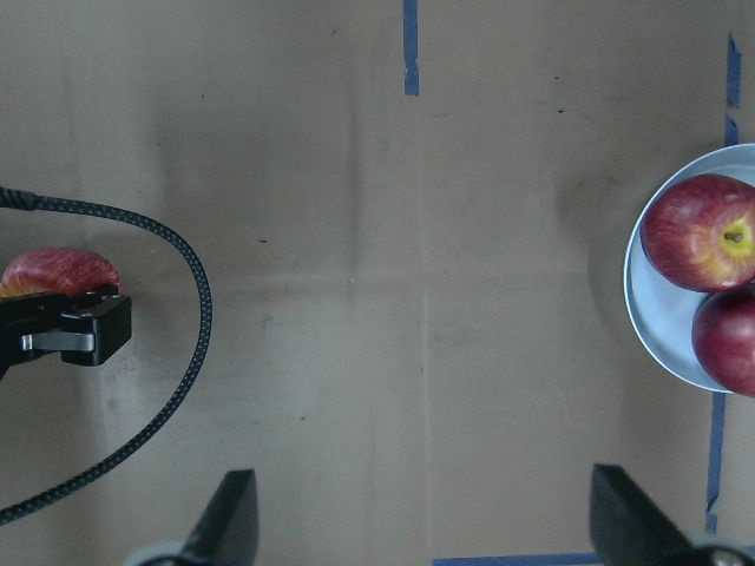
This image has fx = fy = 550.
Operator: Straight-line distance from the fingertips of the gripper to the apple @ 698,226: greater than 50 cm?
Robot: Nope
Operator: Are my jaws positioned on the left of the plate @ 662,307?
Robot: Yep
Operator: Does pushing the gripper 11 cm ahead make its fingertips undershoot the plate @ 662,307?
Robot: Yep
